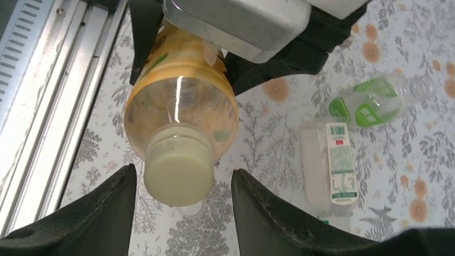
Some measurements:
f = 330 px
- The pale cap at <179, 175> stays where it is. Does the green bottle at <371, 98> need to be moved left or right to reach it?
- Left
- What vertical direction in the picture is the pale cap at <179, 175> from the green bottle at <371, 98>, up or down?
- Down
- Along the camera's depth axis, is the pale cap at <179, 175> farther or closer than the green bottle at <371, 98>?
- Closer
